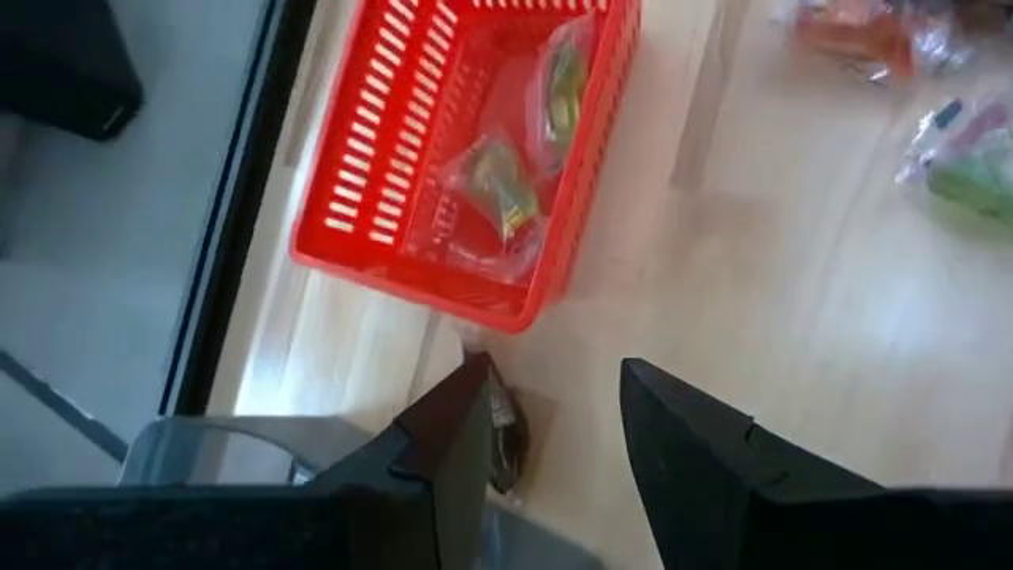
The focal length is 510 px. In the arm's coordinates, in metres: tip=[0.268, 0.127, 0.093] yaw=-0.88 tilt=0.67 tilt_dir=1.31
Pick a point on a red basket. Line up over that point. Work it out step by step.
Red basket: at (431, 48)
Going straight down, the gripper lands at: (646, 381)
Gap right in the picture ~ -0.085 m
Gap up in the picture ~ 0.152 m
Picture right, in the arm's axes = (cos(yaw), sin(yaw)) = (cos(-0.88), sin(-0.88)) = (0.637, -0.771)
Picture up, in the arm's axes = (-sin(yaw), cos(yaw)) = (0.771, 0.637)
Move = gap right * picture right + gap up * picture up = -0.085 * (0.637, -0.771) + 0.152 * (0.771, 0.637) = (0.063, 0.162) m
Goal = tip + move = (0.268, 0.127) + (0.063, 0.162) = (0.331, 0.289) m
Length of the move = sqrt(0.063**2 + 0.162**2) = 0.174 m
Already lined up (within 0.02 m)? 0.174 >= 0.02, so no
